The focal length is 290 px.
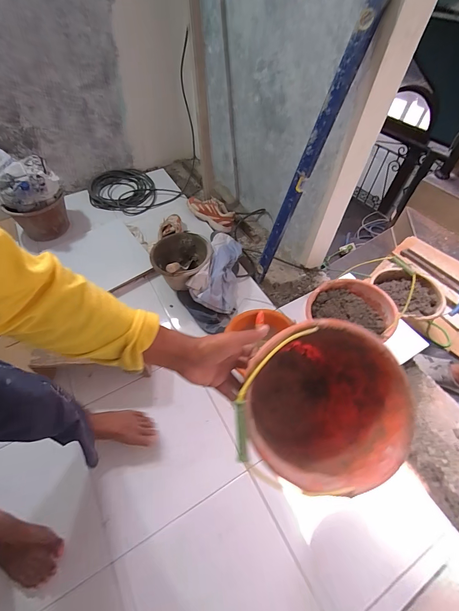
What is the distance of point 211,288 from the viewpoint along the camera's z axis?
3.703 feet

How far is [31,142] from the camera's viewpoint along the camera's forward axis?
1327mm

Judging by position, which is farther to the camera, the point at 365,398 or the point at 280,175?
the point at 280,175

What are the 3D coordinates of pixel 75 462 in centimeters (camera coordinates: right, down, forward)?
(-47.3, 46.5, 91.6)

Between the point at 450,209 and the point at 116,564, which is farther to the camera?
the point at 450,209

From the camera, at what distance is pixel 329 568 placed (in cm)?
80.4

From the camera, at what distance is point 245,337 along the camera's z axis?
46.9 cm

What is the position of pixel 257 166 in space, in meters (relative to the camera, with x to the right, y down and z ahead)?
(0.128, -0.689, 1.370)

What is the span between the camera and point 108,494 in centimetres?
88.1

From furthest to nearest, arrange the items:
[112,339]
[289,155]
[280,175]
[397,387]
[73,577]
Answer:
[280,175]
[289,155]
[73,577]
[397,387]
[112,339]

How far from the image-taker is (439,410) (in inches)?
43.45

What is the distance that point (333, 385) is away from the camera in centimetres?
69.3

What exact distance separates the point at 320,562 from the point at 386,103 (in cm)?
120.8

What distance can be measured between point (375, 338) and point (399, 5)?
73.4cm

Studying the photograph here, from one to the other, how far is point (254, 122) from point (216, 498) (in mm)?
1374

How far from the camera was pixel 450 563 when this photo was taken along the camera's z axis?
0.830 m

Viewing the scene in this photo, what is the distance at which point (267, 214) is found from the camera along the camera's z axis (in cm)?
145.2

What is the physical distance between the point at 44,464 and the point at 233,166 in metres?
1.510

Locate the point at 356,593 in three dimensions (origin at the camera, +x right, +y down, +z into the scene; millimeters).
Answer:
(286, 655, 785)

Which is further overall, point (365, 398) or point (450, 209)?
point (450, 209)

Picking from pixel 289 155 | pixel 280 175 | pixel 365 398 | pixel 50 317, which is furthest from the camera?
pixel 280 175

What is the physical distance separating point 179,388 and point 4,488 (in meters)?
0.556

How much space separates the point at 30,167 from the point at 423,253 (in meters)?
1.977
